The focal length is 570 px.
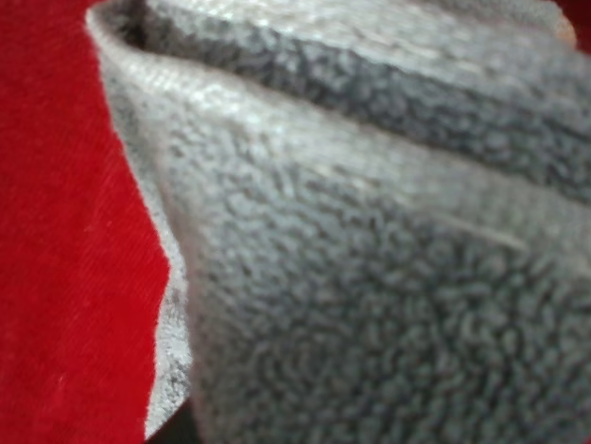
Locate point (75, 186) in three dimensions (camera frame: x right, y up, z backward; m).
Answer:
(-0.099, 0.016, -0.260)

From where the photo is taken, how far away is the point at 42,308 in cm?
30.8

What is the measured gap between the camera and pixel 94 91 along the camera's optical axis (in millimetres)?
232

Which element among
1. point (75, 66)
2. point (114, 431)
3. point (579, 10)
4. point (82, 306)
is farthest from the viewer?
point (114, 431)

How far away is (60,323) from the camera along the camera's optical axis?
0.313 m

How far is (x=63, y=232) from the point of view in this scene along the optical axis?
0.277 m

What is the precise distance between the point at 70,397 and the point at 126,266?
117mm

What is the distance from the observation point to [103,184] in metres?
0.258

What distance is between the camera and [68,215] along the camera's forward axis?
0.887ft

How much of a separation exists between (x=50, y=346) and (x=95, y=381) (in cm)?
3.4

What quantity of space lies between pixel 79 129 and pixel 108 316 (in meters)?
0.110

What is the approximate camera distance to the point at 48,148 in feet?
0.821

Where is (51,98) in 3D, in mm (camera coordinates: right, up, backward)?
(-100, 50, -236)

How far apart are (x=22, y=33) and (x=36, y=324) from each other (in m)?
0.162

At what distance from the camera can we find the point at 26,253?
287mm

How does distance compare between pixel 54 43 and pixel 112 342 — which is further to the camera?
pixel 112 342

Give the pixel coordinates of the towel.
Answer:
[371, 250]

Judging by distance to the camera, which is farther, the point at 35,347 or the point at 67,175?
the point at 35,347
